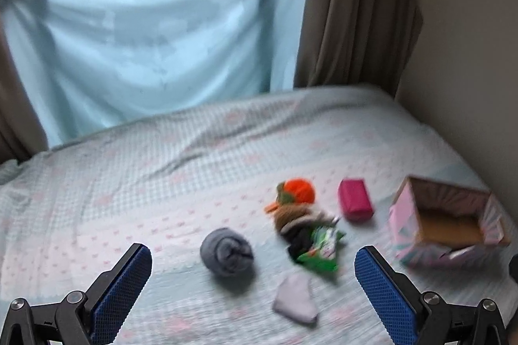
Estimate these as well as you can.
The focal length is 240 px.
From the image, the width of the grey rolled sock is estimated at 87 mm.
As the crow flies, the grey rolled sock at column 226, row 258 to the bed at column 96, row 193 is 412 mm.
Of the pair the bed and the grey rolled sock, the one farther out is the bed.
